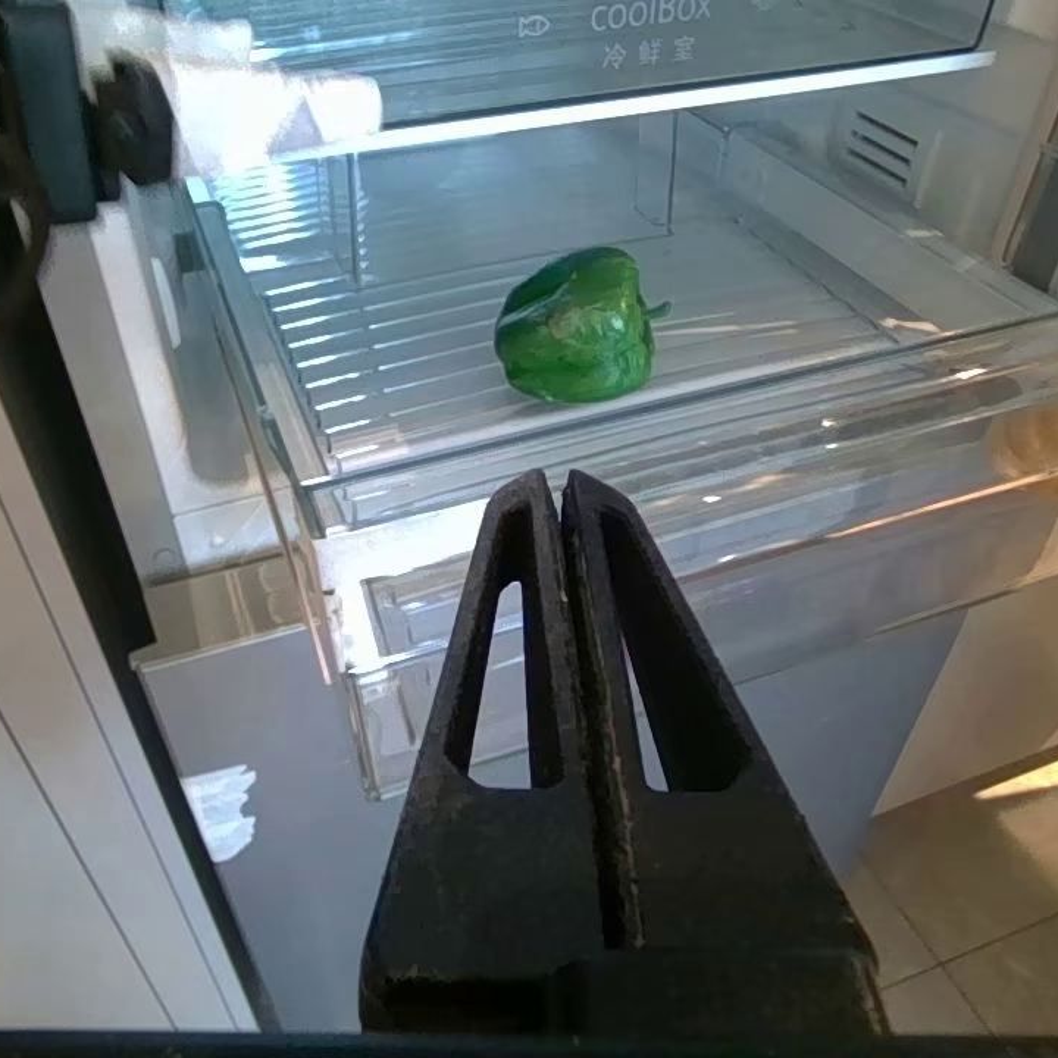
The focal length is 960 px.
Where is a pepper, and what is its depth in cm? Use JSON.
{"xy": [575, 347], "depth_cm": 50.9}
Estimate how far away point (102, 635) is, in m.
0.594
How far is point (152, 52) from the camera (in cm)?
23.2
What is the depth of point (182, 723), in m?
0.526
